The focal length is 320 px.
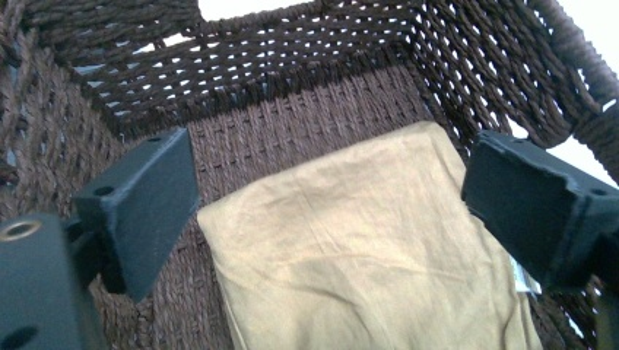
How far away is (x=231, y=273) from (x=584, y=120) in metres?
0.199

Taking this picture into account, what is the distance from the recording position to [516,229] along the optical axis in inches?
2.95

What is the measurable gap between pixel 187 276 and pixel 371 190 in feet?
0.425

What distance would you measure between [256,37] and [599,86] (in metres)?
0.195

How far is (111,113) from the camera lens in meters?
0.221

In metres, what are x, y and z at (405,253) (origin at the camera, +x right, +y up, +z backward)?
(0.060, -0.049, -0.198)

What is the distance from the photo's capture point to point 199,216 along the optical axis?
185mm

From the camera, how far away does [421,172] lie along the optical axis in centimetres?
20.9

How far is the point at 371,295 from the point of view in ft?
0.586

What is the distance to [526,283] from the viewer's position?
183mm

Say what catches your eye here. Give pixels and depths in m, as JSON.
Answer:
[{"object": "basket walls", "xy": [292, 66], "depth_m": 0.262}, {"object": "garment", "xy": [365, 279], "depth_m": 0.182}]

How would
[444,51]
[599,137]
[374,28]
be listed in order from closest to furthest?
[599,137] < [444,51] < [374,28]

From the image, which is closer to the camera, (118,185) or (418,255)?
(118,185)

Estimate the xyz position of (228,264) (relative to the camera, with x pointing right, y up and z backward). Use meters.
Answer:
(-0.045, -0.050, -0.175)

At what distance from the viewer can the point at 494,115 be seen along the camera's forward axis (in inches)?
8.19

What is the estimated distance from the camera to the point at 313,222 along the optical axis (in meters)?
0.201

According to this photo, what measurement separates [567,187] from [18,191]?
0.558 feet

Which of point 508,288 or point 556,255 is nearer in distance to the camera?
point 556,255
